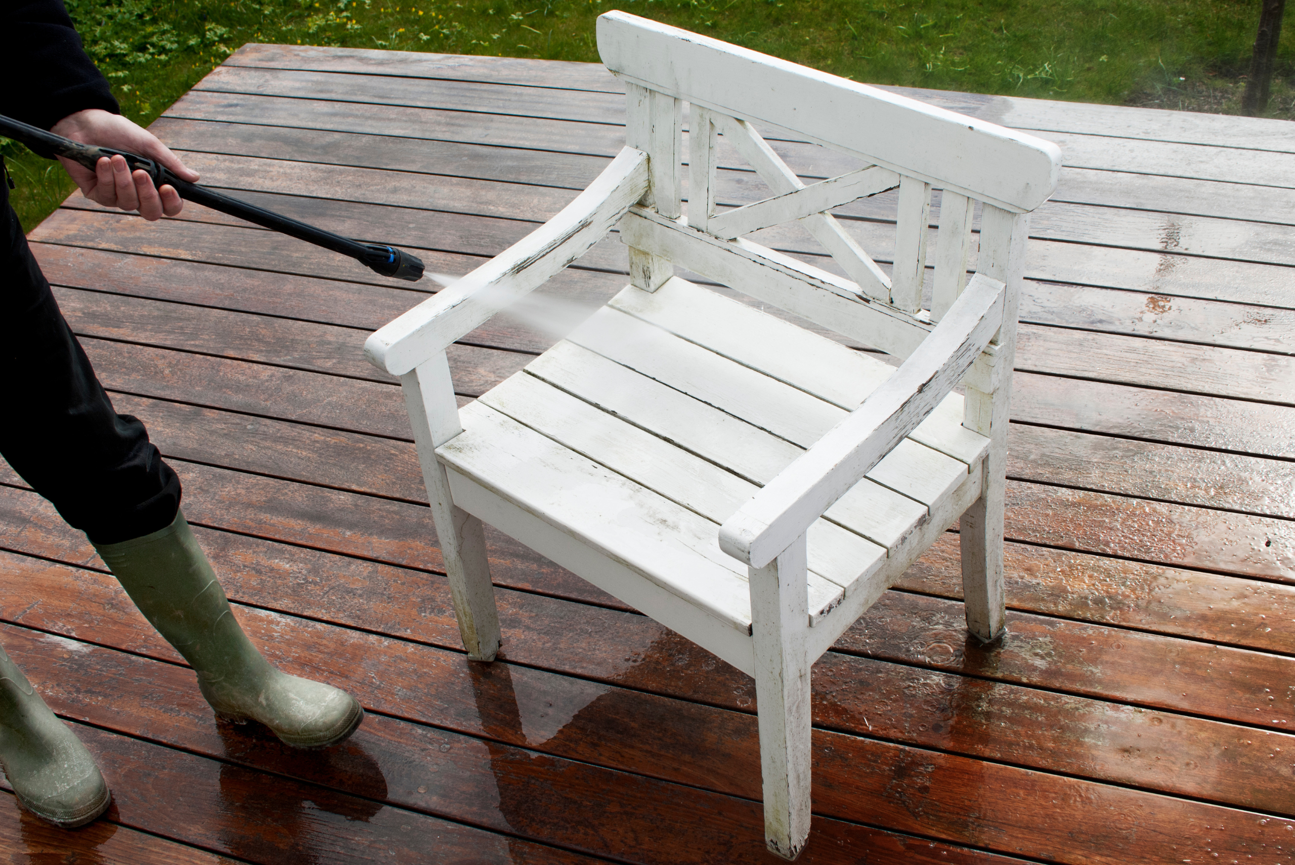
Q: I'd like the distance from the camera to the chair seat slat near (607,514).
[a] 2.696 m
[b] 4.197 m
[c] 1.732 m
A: c
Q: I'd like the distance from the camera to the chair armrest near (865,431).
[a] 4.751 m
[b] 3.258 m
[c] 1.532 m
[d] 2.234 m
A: c
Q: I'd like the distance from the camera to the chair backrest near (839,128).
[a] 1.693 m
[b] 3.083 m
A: a
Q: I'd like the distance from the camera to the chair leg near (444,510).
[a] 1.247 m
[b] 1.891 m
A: b
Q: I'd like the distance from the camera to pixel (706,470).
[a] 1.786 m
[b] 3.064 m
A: a
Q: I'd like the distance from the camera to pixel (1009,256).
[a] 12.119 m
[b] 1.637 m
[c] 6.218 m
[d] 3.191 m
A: b
